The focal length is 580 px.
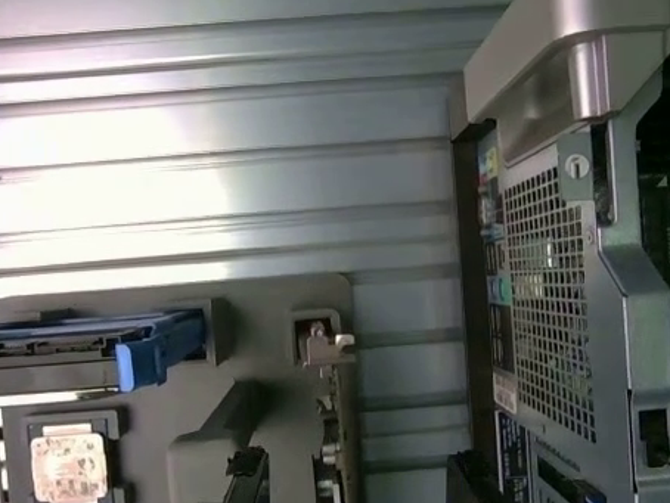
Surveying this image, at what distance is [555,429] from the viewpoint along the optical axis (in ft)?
0.846

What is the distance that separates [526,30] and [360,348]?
205 millimetres

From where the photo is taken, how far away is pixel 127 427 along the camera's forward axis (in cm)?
34.9

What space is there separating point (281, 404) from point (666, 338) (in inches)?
8.90

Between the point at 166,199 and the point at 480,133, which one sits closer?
the point at 480,133

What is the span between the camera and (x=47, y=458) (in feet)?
1.086

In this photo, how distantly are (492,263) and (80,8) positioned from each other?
11.63 inches

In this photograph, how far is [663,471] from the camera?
193mm

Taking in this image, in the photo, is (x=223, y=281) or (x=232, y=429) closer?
(x=232, y=429)

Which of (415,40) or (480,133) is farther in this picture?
(415,40)

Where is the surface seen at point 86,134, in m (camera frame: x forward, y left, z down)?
(0.363, 0.155, -0.072)

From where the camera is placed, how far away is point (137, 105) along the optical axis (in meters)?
0.364

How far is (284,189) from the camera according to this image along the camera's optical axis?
0.363 meters

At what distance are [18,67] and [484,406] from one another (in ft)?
1.166

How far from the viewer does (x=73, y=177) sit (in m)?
0.362

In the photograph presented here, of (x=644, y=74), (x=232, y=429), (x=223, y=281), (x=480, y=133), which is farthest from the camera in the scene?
(x=223, y=281)

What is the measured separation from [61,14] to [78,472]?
281 mm

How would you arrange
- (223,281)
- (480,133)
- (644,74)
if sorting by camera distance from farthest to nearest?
(223,281), (480,133), (644,74)

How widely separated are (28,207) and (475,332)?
0.286m

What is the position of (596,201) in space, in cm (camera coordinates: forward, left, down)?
(21.3, -9.5, -1.8)

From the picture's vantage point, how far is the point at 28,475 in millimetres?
339

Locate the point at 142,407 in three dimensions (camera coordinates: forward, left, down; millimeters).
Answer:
(350, 119, 96)

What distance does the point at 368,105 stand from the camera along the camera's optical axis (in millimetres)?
366
